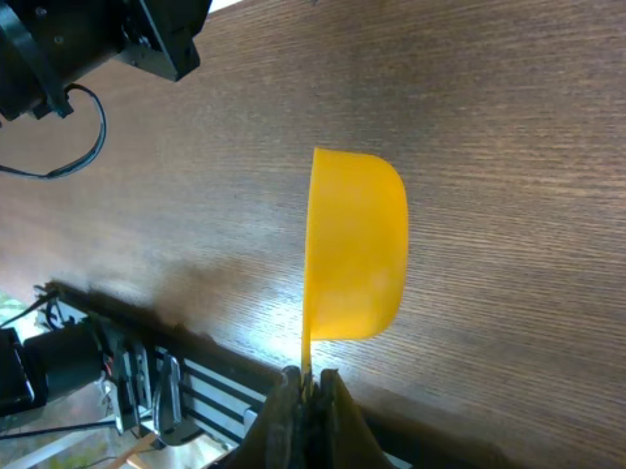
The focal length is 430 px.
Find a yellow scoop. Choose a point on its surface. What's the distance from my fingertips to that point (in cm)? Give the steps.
Where the fingertips would meet: pixel (314, 388), depth ≈ 9.5 cm
Yellow scoop: pixel (359, 219), depth ≈ 10.0 cm
Ahead = object depth - fingertip depth = 10.0 - 9.5 = 0.5 cm
Right of the fingertips ≈ 1.1 cm
Down from the fingertips ≈ -3.8 cm
Total distance = √(ahead² + right² + down²) = √(0.5² + 1.1² + (-3.8)²) = 4.0 cm
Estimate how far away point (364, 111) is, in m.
0.228
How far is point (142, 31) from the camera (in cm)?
15.9
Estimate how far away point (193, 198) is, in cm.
34.0
